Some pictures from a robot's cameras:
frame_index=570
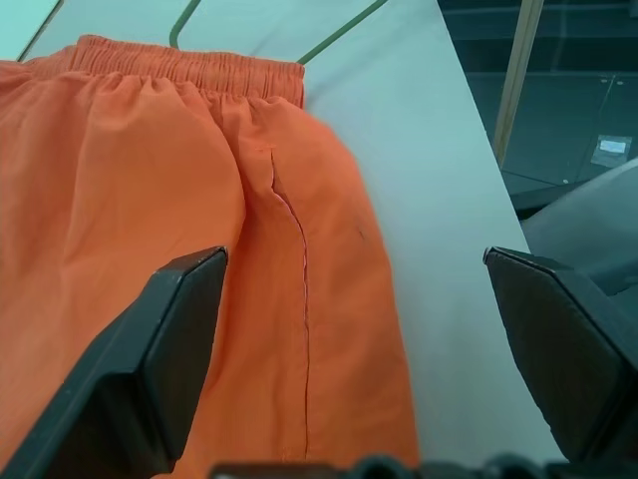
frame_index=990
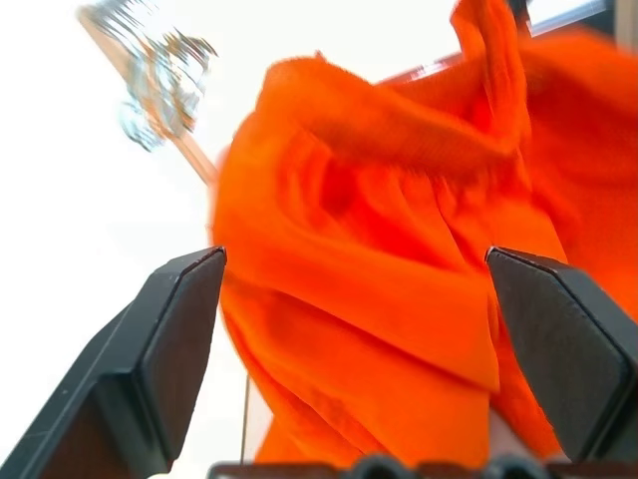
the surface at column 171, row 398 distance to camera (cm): 7.0
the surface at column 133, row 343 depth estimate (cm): 6.5
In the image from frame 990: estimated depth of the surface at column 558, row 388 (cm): 7.7
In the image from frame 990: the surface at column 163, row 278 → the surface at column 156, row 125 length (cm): 58.2
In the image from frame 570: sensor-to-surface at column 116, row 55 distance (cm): 20.3
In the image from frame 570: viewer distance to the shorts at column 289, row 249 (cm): 14.6
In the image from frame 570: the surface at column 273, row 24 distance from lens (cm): 30.8
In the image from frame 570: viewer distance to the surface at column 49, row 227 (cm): 16.5
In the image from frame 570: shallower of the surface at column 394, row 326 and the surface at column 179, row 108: surface at column 394, row 326
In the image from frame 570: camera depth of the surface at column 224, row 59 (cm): 20.6
